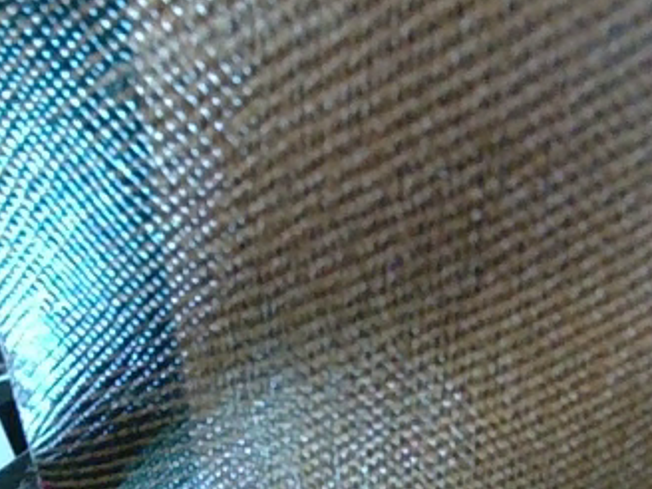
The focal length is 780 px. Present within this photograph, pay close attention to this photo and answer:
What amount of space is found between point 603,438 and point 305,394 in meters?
0.024

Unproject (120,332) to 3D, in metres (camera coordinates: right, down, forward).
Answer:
(-0.016, 0.007, 0.061)

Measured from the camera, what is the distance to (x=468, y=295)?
0.184ft

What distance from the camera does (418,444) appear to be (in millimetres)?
62

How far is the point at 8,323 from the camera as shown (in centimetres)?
6.3

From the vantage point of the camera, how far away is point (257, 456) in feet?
0.212

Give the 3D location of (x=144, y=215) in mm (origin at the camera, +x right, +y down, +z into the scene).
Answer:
(-13, -2, 55)

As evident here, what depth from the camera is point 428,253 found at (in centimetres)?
5.5

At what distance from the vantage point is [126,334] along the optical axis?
6.1cm

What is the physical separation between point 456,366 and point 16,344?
35 millimetres

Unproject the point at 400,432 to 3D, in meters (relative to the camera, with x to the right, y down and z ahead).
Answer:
(0.006, 0.015, 0.062)

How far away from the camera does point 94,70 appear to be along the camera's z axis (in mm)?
52

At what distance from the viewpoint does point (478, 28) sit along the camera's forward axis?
48 mm

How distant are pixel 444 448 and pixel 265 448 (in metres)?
0.014

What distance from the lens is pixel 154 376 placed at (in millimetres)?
62
